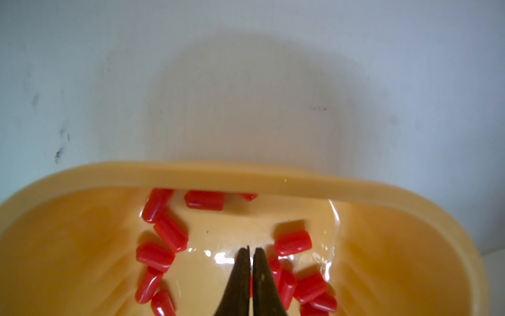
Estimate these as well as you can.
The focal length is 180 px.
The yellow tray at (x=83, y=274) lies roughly 84 mm from the fingertips.
